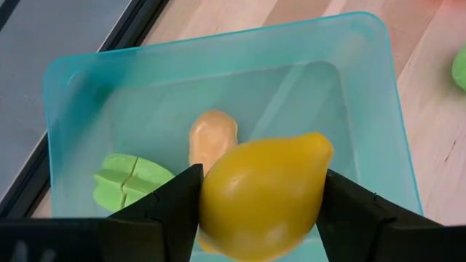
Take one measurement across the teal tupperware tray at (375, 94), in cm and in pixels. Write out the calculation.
Real size ≈ 29.9 cm
Opposite edges: (48, 140), (401, 112)
Size in the image = √((401 − 48)² + (140 − 112)²) = 354 px
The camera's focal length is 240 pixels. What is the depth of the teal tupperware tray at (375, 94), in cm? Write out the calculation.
Depth = focal length × real size / size in the image = 240 × 29.9 / 354 = 20.3 cm
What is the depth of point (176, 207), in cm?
6.8
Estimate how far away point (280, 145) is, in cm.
8.1
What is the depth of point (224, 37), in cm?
17.1
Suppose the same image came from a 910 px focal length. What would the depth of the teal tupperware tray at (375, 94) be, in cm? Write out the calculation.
Depth = focal length × real size / size in the image = 910 × 29.9 / 354 = 76.9 cm
